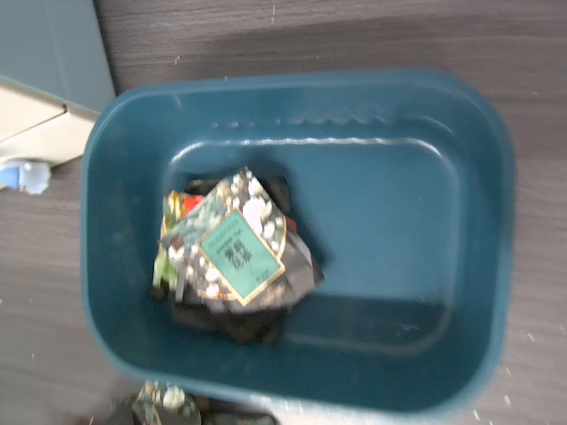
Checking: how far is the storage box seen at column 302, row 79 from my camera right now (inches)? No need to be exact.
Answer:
7
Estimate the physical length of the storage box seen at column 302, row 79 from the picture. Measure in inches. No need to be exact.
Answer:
10
